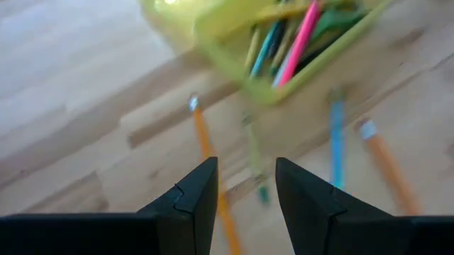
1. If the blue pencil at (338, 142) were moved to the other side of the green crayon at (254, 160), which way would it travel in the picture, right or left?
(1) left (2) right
1
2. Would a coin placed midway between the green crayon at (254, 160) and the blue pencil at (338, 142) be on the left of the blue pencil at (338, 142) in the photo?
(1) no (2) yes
2
